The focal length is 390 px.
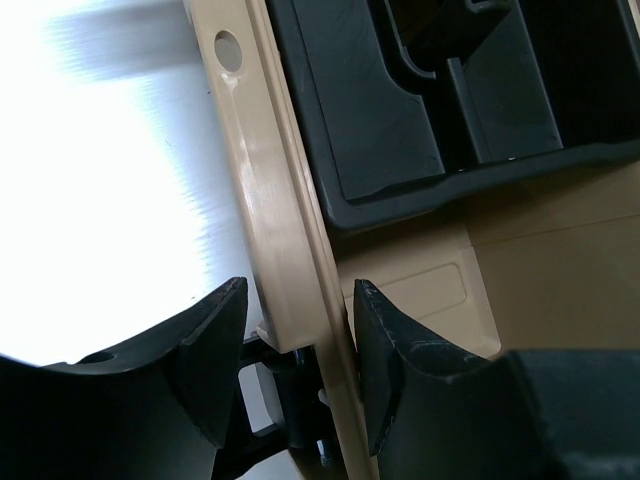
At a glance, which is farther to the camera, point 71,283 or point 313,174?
point 71,283

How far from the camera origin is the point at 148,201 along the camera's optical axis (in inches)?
10.71

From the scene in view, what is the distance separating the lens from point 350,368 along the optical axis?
0.132m

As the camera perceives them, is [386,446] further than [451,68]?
No

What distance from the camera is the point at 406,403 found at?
67 millimetres

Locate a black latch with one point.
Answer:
[285, 421]

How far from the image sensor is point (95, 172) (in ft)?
0.869

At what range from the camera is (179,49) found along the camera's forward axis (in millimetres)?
288

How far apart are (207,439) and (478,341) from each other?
9.87 inches

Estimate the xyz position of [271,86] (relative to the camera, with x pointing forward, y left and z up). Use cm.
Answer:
(13.5, 1.4, 5.4)

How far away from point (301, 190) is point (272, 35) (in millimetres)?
57

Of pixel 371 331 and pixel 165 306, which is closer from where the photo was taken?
pixel 371 331

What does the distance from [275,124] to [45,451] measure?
11.3cm

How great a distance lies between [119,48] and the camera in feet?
0.907

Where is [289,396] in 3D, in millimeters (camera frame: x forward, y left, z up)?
(149, 9, -58)

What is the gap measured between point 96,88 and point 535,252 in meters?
0.322

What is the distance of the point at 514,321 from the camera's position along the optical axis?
28.9cm

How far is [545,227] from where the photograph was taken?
255 millimetres
